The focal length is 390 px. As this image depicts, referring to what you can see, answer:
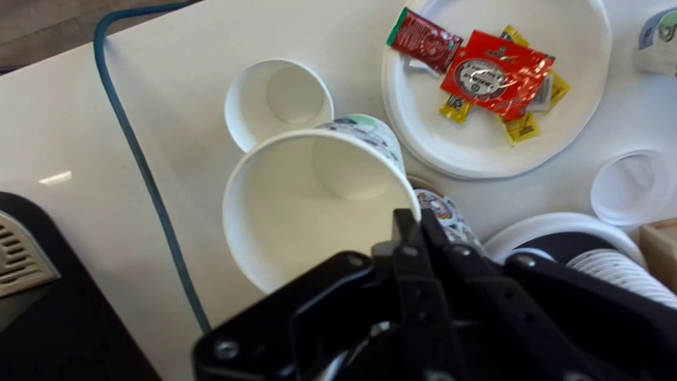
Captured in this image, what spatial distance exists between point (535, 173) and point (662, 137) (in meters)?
0.14

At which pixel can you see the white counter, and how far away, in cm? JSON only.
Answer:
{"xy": [180, 90], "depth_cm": 41.9}

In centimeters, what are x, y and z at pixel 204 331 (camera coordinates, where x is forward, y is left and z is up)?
(52.8, 18.6, -19.0)

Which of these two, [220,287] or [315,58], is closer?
[315,58]

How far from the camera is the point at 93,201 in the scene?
47.0cm

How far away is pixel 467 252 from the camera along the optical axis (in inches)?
4.98

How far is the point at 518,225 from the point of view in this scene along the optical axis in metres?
0.46

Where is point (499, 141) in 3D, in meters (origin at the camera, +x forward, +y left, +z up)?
(0.430, -0.175, 0.056)

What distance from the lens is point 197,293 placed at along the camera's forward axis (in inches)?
20.30

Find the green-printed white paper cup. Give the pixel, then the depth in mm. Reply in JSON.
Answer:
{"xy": [296, 211], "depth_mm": 241}

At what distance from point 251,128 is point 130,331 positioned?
37.8 centimetres

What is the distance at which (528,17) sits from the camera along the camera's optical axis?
1.262ft

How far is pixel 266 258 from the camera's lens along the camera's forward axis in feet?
0.66

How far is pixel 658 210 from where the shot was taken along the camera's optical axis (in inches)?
18.21

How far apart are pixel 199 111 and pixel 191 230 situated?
0.490 feet

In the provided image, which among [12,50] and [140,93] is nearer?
[140,93]

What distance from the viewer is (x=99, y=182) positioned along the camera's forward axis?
1.514 ft

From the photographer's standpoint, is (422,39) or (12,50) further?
(12,50)

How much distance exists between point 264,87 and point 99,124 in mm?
197

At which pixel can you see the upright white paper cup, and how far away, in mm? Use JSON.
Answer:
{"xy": [272, 100], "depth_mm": 413}
